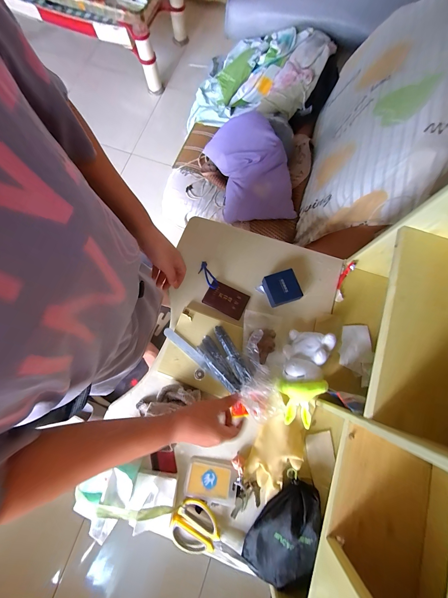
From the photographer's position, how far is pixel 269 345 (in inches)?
22.48

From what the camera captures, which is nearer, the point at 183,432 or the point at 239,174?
the point at 183,432

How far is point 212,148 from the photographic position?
1.032 meters

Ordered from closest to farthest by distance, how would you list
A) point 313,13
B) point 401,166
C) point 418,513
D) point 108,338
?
1. point 108,338
2. point 418,513
3. point 401,166
4. point 313,13

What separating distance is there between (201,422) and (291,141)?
1.139m

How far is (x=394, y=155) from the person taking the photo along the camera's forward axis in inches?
25.74

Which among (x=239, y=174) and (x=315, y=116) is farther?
(x=315, y=116)

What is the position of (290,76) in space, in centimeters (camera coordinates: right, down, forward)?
(29.4, -98.4, 106.1)

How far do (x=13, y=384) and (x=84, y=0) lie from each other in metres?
2.212

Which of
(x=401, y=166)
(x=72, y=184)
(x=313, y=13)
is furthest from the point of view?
(x=313, y=13)

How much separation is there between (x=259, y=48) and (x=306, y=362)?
151.7 centimetres

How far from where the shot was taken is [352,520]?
0.393m

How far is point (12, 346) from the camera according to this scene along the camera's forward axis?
0.171m

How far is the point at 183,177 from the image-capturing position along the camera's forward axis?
1132 millimetres

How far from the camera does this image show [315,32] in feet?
3.375

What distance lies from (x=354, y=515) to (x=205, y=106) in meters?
1.609

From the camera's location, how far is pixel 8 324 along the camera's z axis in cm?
16.6

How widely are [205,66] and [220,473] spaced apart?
2.669 meters

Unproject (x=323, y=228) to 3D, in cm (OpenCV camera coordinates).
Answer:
(37.3, -26.1, 89.4)

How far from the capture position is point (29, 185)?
16.6 cm

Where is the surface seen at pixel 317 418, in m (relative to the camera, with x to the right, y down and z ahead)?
(0.224, 0.287, 0.576)

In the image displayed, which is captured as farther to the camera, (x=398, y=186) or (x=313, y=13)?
(x=313, y=13)

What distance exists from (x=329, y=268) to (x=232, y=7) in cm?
161.3
